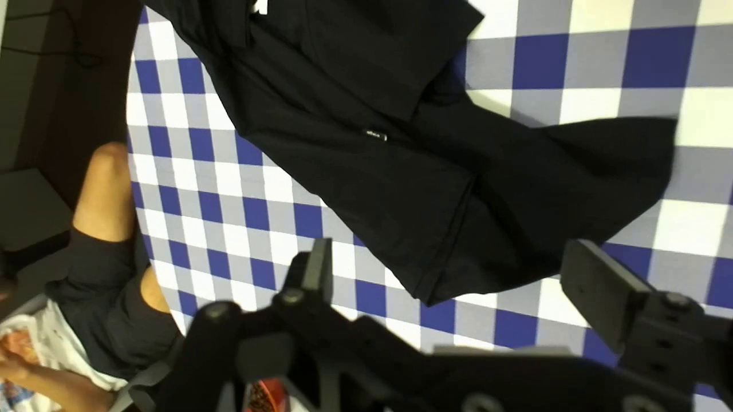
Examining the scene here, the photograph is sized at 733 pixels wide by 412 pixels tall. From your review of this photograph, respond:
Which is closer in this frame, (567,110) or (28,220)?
(567,110)

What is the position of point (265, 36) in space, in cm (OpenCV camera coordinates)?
(-10.5, -17.7, 43.5)

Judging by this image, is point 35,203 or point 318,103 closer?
point 318,103

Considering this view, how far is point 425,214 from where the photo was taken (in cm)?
42.1

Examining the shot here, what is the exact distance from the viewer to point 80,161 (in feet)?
6.158

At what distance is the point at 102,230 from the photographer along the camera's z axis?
1.090 m

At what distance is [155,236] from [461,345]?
1.602 ft

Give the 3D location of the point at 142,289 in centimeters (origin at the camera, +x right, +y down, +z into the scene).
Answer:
(-55.0, 20.3, 102.9)

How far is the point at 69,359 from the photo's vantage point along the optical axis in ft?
3.676

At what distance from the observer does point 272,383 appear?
1.927 feet

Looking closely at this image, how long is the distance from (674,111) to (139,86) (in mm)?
604

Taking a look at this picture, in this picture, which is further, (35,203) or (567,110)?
(35,203)

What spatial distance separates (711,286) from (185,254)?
624 millimetres

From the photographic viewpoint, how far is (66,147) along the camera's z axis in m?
1.886

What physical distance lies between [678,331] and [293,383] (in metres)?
0.095

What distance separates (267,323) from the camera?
11.2 centimetres

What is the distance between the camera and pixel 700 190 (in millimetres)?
321

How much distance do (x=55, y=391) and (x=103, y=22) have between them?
1.283m

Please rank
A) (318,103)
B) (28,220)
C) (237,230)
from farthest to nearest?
(28,220), (237,230), (318,103)

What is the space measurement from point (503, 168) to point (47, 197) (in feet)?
6.984

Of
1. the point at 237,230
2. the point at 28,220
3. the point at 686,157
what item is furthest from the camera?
the point at 28,220

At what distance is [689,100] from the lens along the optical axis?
30.8cm

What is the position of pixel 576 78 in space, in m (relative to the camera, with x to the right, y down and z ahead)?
(0.168, -0.103, 0.337)
